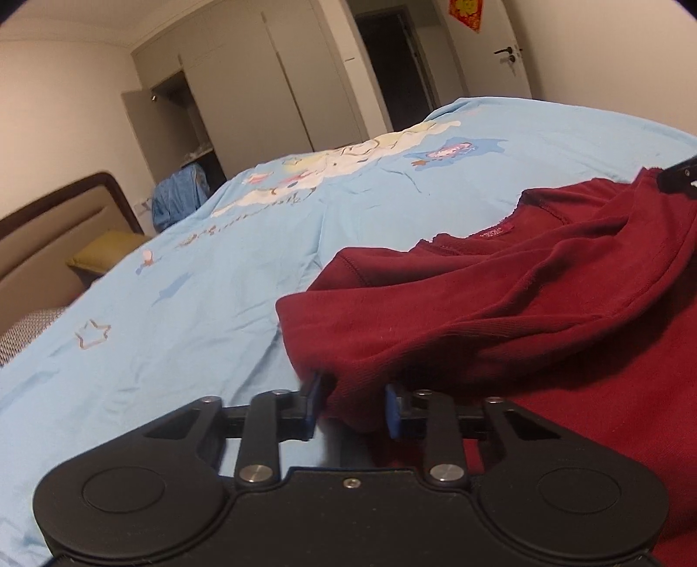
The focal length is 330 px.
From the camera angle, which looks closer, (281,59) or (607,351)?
(607,351)

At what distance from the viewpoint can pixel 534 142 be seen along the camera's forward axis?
56.6 cm

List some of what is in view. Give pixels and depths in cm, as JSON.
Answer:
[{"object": "light blue bed sheet", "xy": [196, 305], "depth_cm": 40.7}]

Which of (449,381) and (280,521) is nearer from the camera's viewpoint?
(280,521)

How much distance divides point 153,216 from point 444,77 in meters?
3.507

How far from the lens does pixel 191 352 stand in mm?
295

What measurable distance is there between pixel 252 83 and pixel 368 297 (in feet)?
9.425

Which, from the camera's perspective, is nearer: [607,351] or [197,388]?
[607,351]

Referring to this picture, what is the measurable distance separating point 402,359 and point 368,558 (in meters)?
0.101

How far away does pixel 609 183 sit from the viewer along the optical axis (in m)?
0.299

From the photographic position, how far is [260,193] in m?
1.100

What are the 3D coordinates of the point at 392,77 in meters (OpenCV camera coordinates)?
(0.509, -2.911, 3.581)

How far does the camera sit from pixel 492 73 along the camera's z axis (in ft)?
6.233

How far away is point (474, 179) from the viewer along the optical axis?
490mm

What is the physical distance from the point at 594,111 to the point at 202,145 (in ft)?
10.696

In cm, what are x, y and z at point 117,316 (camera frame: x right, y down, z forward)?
(-44.1, 3.4, 49.0)

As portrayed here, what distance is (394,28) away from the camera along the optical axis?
3.186m

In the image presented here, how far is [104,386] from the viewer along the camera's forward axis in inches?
11.54
